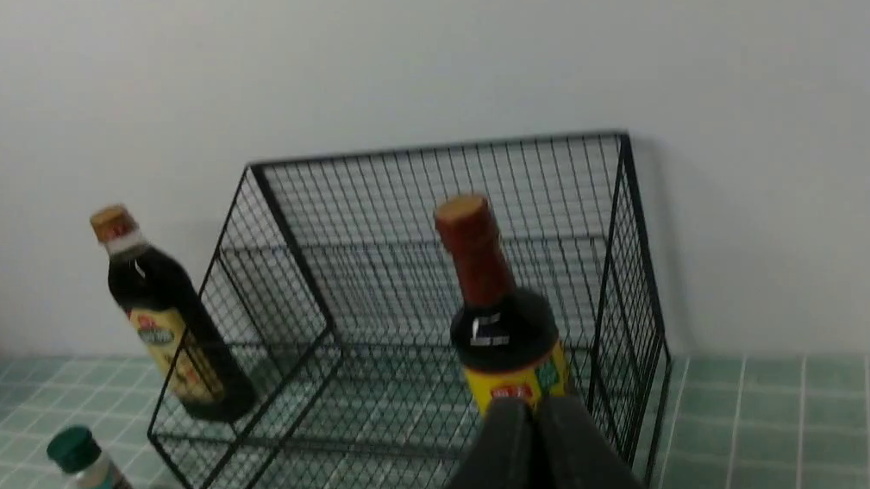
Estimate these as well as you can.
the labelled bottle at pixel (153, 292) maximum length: 9.4 in.
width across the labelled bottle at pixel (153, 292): 2.4 in.
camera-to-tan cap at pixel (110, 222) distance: 26.0 in.
